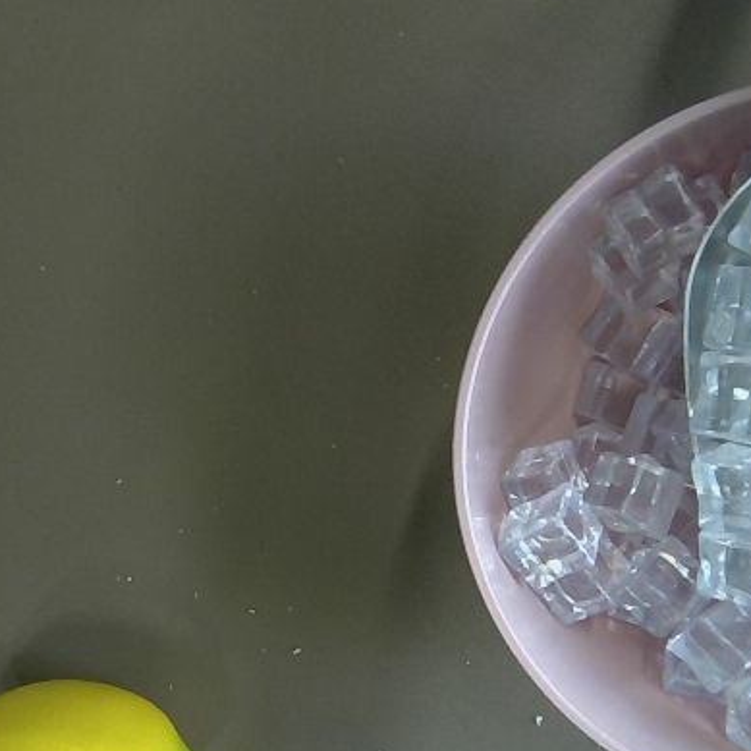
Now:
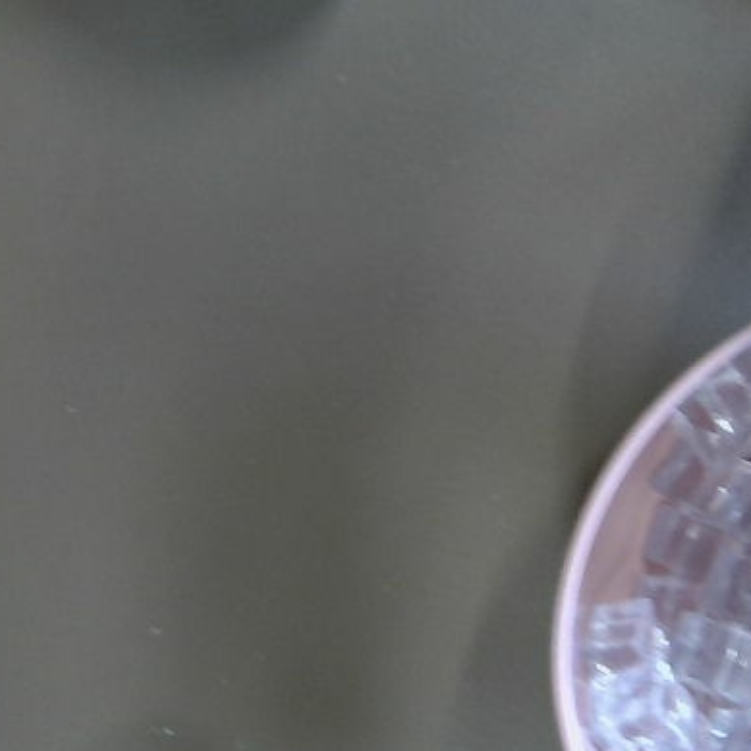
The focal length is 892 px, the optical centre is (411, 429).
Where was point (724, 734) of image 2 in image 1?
[638, 570]
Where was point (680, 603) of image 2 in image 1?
[601, 446]
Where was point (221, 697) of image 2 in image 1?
[179, 548]
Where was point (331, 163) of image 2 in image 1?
[290, 37]
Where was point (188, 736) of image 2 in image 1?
[148, 584]
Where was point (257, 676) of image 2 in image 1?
[213, 529]
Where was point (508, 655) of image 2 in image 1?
[450, 514]
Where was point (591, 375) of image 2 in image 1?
hidden
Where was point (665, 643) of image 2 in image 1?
[584, 484]
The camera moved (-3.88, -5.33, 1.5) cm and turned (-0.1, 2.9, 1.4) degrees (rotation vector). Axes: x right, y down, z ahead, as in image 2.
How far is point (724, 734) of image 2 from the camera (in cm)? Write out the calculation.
Match in image 1: (638, 570)
Lens distortion: small
Corrected for the turn = (638, 570) rotated by (0.1, -2.9, -1.4) degrees = (594, 562)
Disparity in y = 562 - 734 = -172 px
Pixels from centre = 562 - 429 = 133 px
Depth = (focal length * move down - pixels from centre * move ahead) / disparity = (892 * (-5.33) - 133 * 1.5) / (-172) = (-4754.36 - 199.5) / (-172) = -4953.86 / (-172) = 28.8 cm
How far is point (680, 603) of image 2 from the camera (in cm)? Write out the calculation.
Match in image 1: (601, 446)
Lens distortion: small
Corrected for the turn = (601, 446) rotated by (0.1, -2.9, -1.4) degrees = (555, 440)
Disparity in y = 440 - 603 = -163 px
Pixels from centre = 440 - 429 = 11 px
Depth = (focal length * move down - pixels from centre * move ahead) / disparity = (892 * (-5.33) - 11 * 1.5) / (-163) = (-4754.36 - 16.5) / (-163) = -4770.86 / (-163) = 29.3 cm
